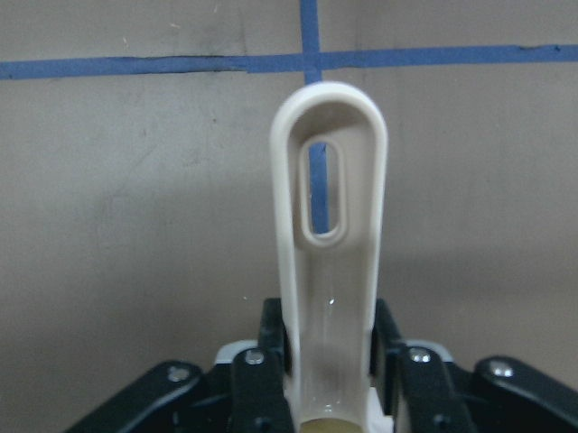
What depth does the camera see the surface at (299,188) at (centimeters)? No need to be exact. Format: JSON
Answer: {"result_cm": 13}
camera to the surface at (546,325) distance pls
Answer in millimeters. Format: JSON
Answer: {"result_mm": 258}
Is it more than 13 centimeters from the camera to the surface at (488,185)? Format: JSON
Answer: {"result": true}
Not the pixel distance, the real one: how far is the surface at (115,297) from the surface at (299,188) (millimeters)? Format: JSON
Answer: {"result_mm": 166}
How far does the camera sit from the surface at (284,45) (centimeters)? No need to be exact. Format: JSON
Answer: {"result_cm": 24}
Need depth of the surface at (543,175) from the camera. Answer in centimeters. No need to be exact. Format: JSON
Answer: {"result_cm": 25}
